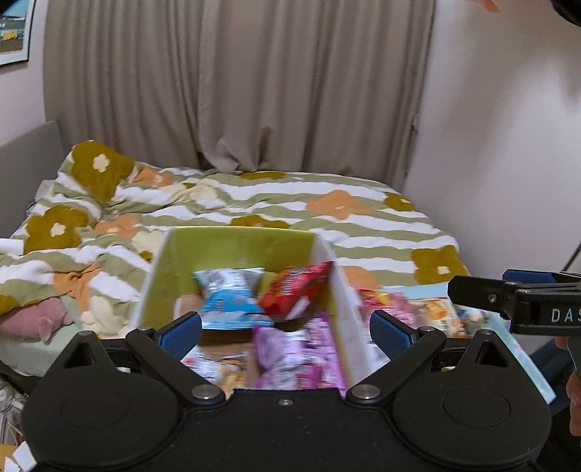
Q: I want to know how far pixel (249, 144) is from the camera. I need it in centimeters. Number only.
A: 132.0
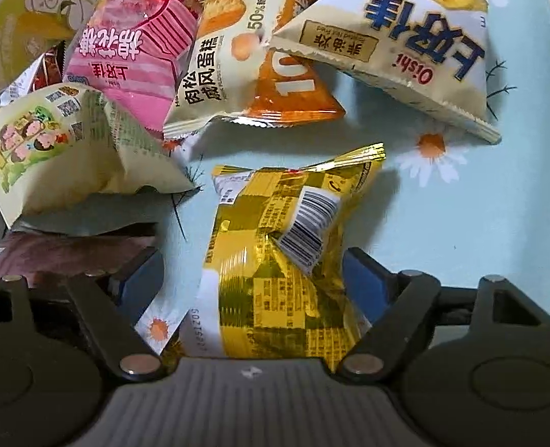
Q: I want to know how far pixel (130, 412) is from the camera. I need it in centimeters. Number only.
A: 4.9
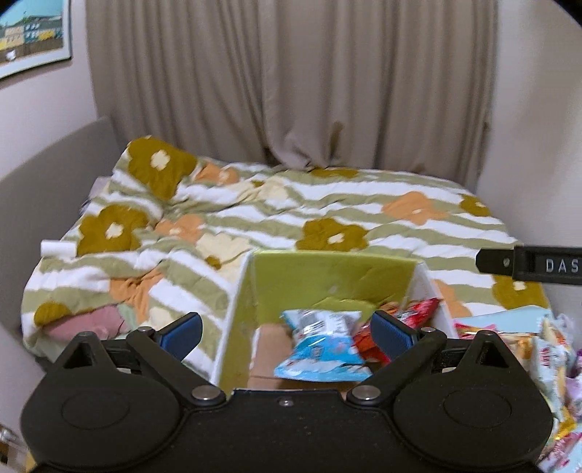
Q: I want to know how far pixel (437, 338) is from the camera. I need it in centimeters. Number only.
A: 8.8
